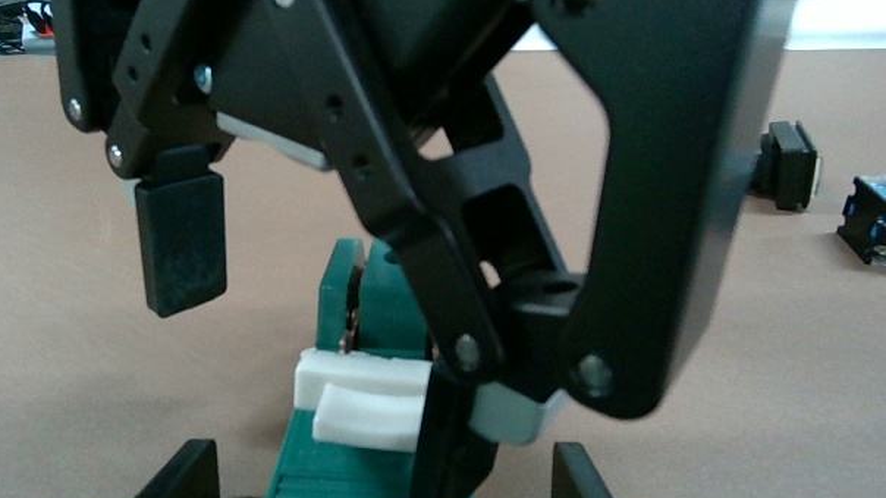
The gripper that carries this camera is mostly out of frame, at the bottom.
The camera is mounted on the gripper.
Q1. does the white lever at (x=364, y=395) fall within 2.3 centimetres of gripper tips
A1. no

